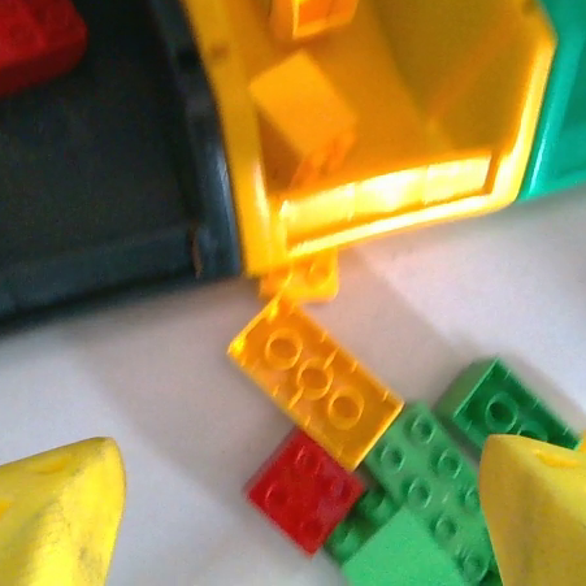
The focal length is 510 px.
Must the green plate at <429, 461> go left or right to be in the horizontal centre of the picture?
Left.
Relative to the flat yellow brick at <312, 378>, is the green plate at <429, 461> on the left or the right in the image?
Right.
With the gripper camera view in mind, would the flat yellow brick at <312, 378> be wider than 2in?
Nope.
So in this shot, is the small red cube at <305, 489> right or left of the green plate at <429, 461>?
Left.
